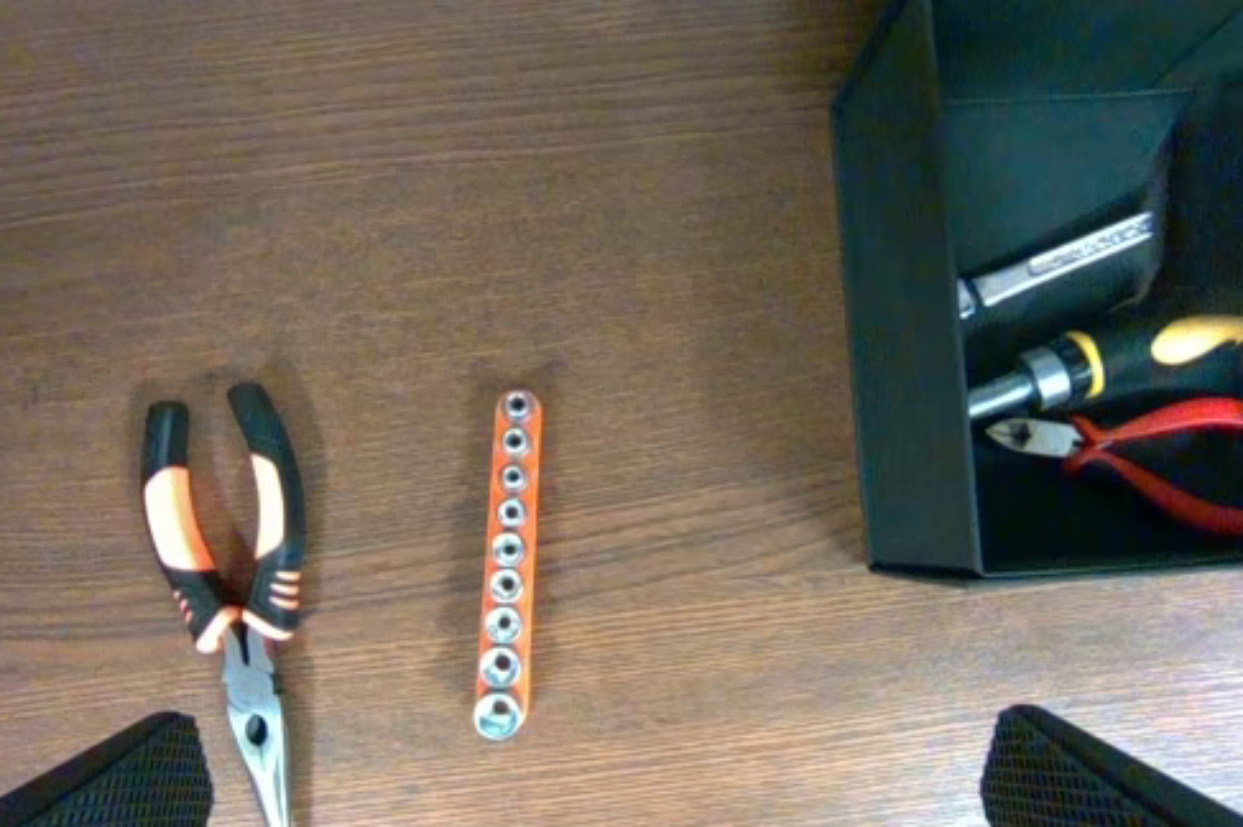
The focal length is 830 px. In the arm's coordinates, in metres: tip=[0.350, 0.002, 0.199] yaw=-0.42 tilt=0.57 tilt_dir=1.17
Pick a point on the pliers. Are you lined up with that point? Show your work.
Pliers: at (228, 624)
Going straight down, the gripper lands at: (605, 618)
Offset right in the image ≈ -0.131 m
Offset up in the image ≈ -0.003 m
Image right, in the arm's axes = (cos(yaw), sin(yaw)) = (cos(-0.42), sin(-0.42)) = (0.913, -0.408)
Image up, in the arm's axes = (-sin(yaw), cos(yaw)) = (0.408, 0.913)
Move = offset right · image right + offset up · image up = -0.131 · (0.913, -0.408) + (-0.003) · (0.408, 0.913) = (-0.121, 0.051) m
New position = tip + move = (0.350, 0.002) + (-0.121, 0.051) = (0.229, 0.053) m
Length of the move = √((-0.121)² + 0.051²) = 0.131 m
Lined up (within 0.02 m)? 0.131 ≥ 0.02, so no
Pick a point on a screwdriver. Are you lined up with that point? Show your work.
Screwdriver: at (1147, 353)
Going straight down, the gripper lands at: (605, 618)
Offset right in the image ≈ 0.188 m
Offset up in the image ≈ 0.094 m
Image right, in the arm's axes = (cos(yaw), sin(yaw)) = (cos(-0.42), sin(-0.42)) = (0.913, -0.408)
Image up, in the arm's axes = (-sin(yaw), cos(yaw)) = (0.408, 0.913)
Move = offset right · image right + offset up · image up = 0.188 · (0.913, -0.408) + 0.094 · (0.408, 0.913) = (0.210, 0.009) m
New position = tip + move = (0.350, 0.002) + (0.210, 0.009) = (0.560, 0.011) m
Length of the move = √(0.210² + 0.009²) = 0.210 m
Lined up (within 0.02 m)? 0.210 ≥ 0.02, so no
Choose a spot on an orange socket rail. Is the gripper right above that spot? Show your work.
Orange socket rail: at (516, 419)
Going straight down, the gripper lands at: (605, 618)
Offset right in the image ≈ -0.032 m
Offset up in the image ≈ 0.070 m
Image right, in the arm's axes = (cos(yaw), sin(yaw)) = (cos(-0.42), sin(-0.42)) = (0.913, -0.408)
Image up, in the arm's axes = (-sin(yaw), cos(yaw)) = (0.408, 0.913)
Move = offset right · image right + offset up · image up = -0.032 · (0.913, -0.408) + 0.070 · (0.408, 0.913) = (-0.001, 0.077) m
New position = tip + move = (0.350, 0.002) + (-0.001, 0.077) = (0.349, 0.079) m
Length of the move = √((-0.001)² + 0.077²) = 0.077 m
Lined up (within 0.02 m)? 0.077 ≥ 0.02, so no
